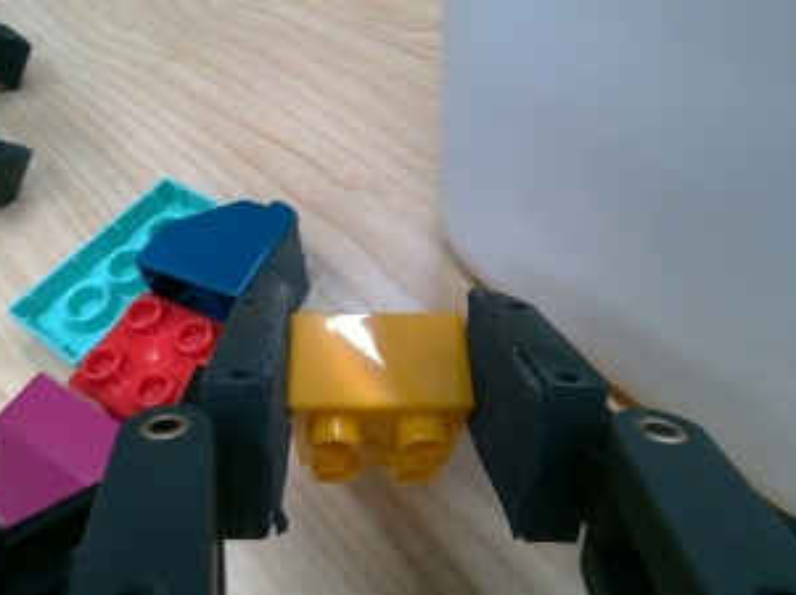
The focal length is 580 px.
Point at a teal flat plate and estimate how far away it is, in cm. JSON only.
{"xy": [99, 302], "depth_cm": 16.9}
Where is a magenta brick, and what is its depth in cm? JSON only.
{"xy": [43, 440], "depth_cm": 11.6}
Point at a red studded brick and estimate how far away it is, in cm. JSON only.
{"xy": [149, 353], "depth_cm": 14.0}
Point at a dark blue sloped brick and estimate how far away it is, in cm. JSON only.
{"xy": [212, 252], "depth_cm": 14.2}
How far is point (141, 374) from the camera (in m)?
0.138
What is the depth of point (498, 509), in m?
0.131
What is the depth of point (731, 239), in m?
0.086
